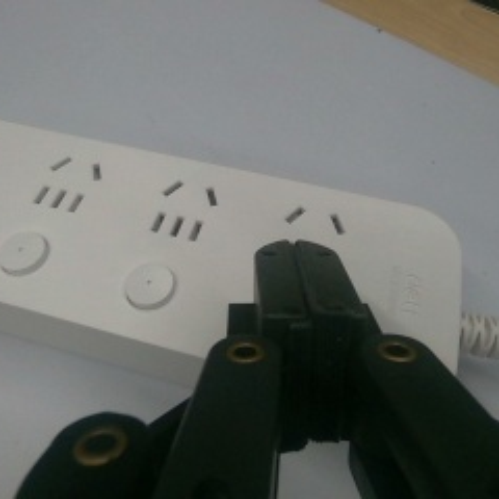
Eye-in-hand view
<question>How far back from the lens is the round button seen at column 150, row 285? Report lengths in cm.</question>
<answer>13 cm.</answer>
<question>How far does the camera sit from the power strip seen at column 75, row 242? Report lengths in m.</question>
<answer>0.14 m.</answer>
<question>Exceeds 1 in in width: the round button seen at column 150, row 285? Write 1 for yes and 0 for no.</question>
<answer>0</answer>
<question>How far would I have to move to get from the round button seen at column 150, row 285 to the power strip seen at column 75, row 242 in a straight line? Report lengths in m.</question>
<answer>0.03 m.</answer>
